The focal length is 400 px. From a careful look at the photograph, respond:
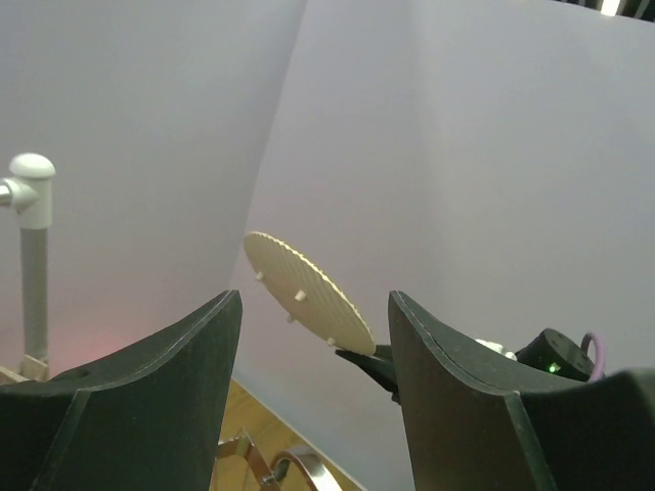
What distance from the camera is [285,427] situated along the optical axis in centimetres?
91.6

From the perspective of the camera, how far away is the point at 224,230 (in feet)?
2.950

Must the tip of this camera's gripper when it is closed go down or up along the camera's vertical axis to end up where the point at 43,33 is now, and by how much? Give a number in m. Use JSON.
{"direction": "up", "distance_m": 0.274}

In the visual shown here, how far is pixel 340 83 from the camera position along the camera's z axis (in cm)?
76.0

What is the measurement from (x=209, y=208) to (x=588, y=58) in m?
0.695

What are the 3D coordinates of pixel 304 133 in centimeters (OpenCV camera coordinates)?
(-5.3, -23.9, 82.0)

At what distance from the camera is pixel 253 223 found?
3.067 ft

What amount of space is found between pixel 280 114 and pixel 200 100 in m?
0.199

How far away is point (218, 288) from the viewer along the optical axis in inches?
38.72

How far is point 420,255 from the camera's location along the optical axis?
73.9 centimetres

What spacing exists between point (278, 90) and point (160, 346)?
0.819 m

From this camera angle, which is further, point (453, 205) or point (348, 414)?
point (348, 414)

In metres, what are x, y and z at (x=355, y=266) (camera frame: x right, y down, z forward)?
(0.051, 0.032, 0.813)

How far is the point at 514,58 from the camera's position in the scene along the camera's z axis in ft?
1.984

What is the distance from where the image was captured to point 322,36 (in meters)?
0.762

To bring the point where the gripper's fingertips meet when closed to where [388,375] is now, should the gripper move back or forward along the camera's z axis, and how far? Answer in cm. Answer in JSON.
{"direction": "forward", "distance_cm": 25.3}

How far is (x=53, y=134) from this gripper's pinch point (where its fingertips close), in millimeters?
550

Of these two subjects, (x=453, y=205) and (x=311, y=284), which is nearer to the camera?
(x=311, y=284)

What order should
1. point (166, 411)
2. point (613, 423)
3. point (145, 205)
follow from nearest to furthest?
point (613, 423)
point (166, 411)
point (145, 205)

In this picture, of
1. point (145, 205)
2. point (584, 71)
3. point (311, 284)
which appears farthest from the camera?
point (145, 205)

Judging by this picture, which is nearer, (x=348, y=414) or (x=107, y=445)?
(x=107, y=445)

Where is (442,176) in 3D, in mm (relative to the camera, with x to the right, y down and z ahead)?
(194, -128, 693)

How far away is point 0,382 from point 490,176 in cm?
65.2

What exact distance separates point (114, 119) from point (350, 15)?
449 millimetres

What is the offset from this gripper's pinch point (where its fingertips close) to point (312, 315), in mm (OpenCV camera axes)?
(-10, 44, 234)

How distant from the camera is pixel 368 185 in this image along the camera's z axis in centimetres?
76.7

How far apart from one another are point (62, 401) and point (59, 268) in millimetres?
688
